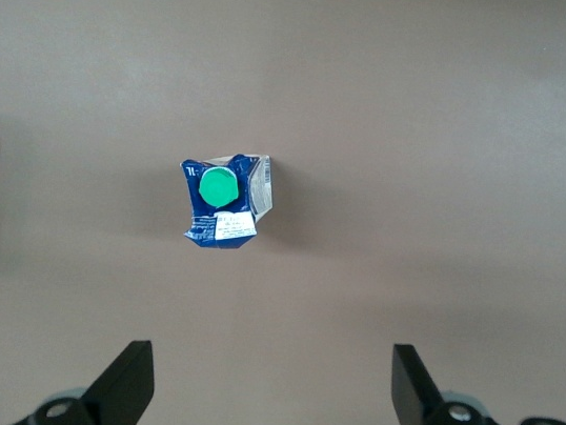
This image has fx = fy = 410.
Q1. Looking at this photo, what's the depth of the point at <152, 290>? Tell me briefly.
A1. It's about 57.2 centimetres away.

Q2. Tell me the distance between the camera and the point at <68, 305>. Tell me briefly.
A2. The depth is 58.1 centimetres.

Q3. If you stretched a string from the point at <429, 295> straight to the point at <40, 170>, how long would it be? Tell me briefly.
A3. Best guess: 55.3 centimetres.

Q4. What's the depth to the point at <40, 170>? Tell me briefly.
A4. Depth: 55.3 centimetres.

